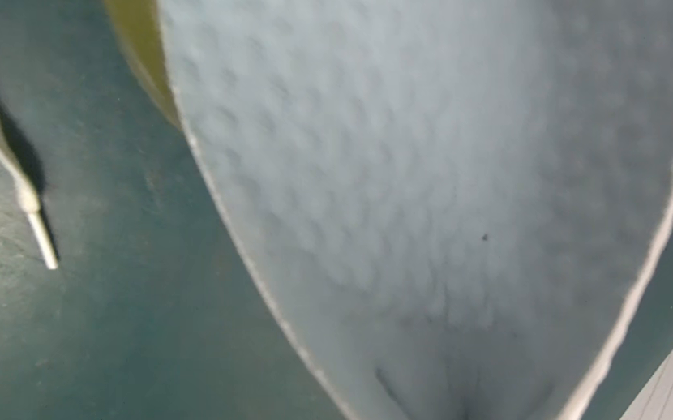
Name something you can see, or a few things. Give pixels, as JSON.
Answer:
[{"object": "pale blue insole", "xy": [420, 97]}]

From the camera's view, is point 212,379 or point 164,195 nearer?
point 164,195

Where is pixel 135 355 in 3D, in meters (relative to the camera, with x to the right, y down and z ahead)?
(-0.072, 0.051, 0.219)

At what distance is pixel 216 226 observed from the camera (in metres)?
0.211

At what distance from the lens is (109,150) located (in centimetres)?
19.0

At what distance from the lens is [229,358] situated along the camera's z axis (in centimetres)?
23.5

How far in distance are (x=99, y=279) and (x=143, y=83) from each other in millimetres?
65

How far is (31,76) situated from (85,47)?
0.016 meters

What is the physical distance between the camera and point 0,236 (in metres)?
0.188

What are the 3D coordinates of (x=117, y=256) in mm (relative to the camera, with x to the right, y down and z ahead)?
(-71, 15, 203)

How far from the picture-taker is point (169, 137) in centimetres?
19.4

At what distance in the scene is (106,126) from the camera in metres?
0.187

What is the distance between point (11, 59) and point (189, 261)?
7.7 cm

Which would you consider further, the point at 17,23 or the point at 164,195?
the point at 164,195

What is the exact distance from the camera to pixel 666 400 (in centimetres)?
40.1

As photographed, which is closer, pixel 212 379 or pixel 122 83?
pixel 122 83

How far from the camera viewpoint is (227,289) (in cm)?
22.2

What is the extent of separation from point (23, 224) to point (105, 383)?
6.4cm
